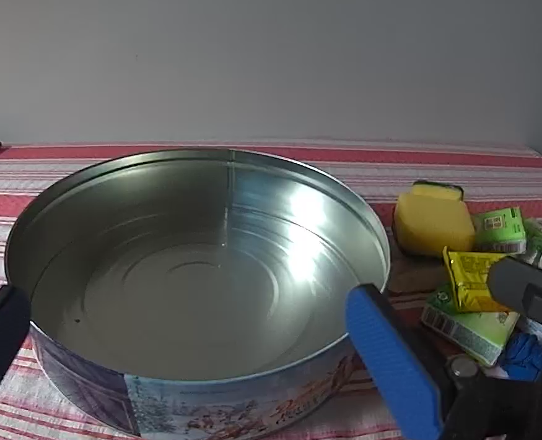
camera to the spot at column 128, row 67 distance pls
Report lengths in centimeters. 46.2
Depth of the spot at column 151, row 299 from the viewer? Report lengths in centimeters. 24.7
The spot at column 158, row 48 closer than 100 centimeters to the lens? yes
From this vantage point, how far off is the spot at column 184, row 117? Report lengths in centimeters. 51.4
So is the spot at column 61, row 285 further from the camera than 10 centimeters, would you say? yes
